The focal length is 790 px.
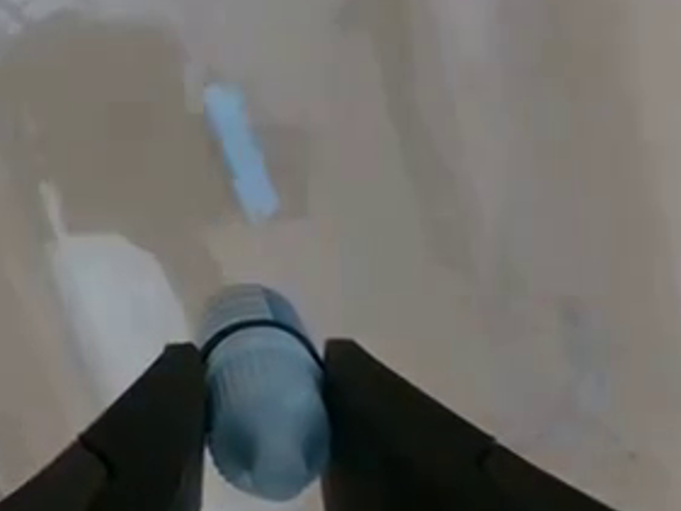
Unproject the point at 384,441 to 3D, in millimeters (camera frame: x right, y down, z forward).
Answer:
(4, 18, 77)

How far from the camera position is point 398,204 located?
0.766 ft

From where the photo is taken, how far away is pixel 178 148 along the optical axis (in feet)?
0.690

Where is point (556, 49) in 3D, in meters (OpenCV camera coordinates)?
(0.060, -0.059, 0.238)

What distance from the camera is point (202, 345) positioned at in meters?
0.108

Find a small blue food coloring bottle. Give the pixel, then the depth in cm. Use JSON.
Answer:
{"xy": [262, 408], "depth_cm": 9.3}

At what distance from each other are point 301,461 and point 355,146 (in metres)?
0.143

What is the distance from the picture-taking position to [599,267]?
257 mm

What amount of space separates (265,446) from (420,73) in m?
0.157

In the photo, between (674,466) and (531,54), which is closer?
(531,54)

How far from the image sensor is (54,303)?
0.209m

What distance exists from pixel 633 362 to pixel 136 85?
177 millimetres

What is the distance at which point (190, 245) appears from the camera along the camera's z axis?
0.712ft

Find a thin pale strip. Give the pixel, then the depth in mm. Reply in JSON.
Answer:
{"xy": [241, 151], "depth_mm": 216}

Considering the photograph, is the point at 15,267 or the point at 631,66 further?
the point at 631,66

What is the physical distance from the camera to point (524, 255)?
24.9 centimetres

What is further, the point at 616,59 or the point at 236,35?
the point at 616,59

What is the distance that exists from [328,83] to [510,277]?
3.20 inches

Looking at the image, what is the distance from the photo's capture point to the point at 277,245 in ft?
0.737
